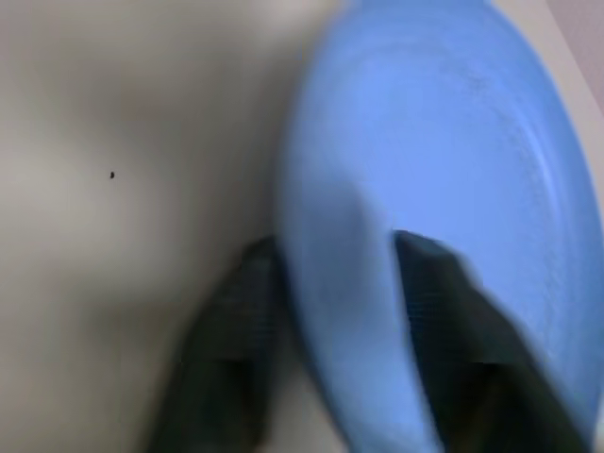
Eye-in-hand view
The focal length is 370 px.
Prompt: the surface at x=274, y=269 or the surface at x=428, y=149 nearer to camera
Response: the surface at x=274, y=269

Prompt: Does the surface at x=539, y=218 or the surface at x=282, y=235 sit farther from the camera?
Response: the surface at x=539, y=218

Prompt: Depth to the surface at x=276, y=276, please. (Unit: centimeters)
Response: about 7.9 centimetres

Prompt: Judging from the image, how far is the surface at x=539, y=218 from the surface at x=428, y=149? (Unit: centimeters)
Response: about 8.8 centimetres

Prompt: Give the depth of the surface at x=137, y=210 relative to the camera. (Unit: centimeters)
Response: about 8.9 centimetres

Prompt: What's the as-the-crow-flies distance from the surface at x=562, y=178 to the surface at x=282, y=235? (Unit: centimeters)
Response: about 17.6 centimetres

